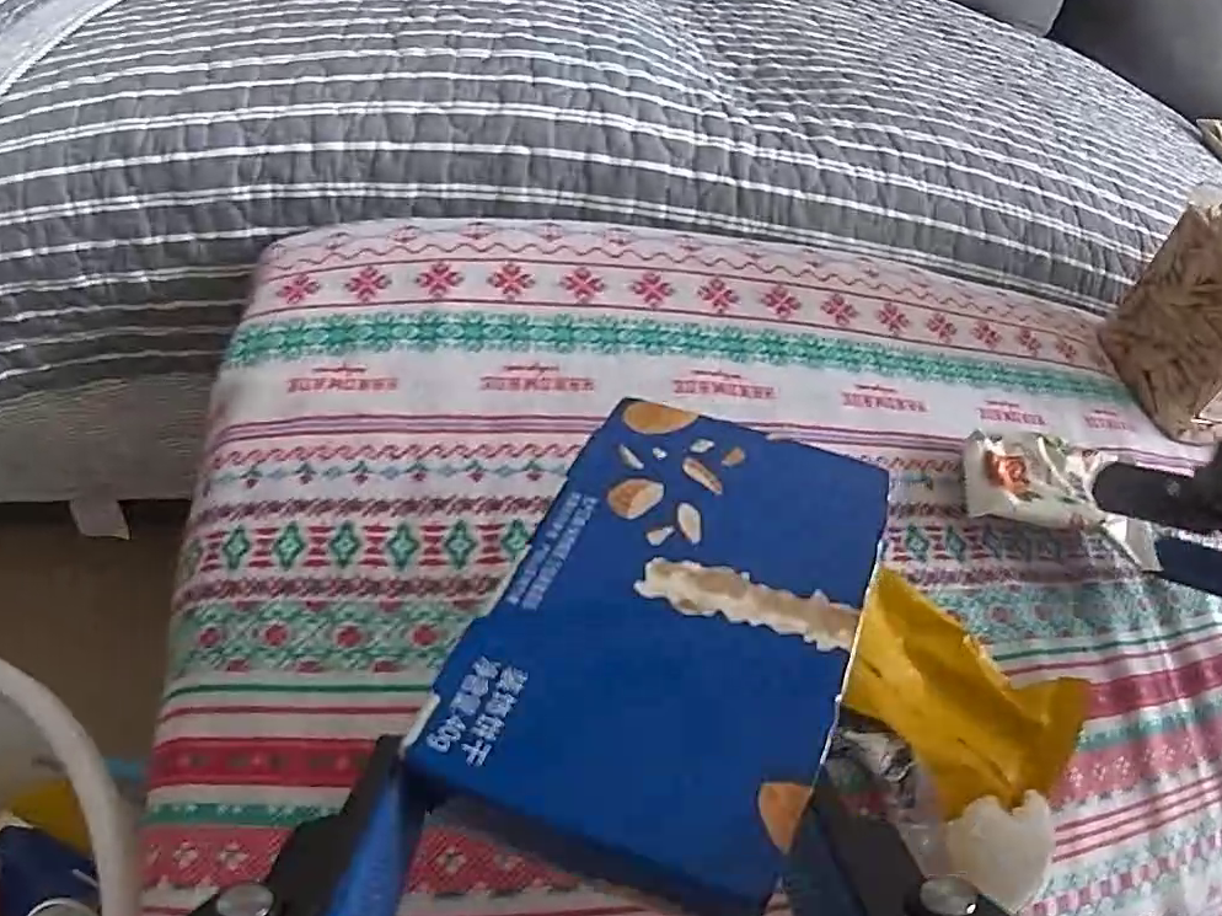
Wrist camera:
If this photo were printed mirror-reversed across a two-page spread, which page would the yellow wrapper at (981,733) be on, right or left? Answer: left
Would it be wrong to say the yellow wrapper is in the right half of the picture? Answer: no
